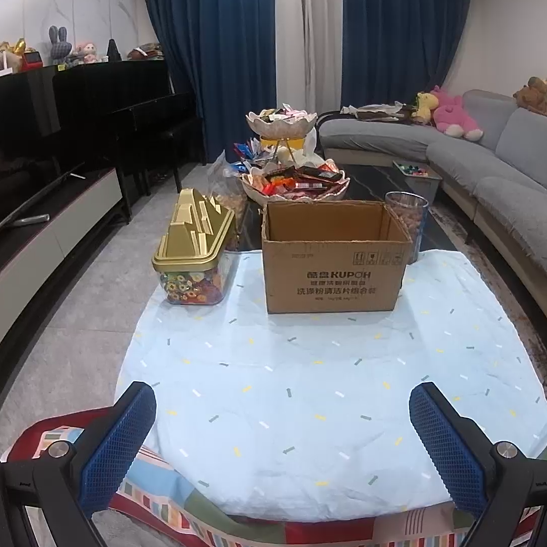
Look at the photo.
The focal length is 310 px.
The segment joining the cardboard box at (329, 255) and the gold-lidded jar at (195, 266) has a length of 8.9 inches.
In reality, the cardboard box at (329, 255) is 9.1 inches wide.
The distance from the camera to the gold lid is 21.1 inches.
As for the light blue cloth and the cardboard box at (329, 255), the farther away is the cardboard box.
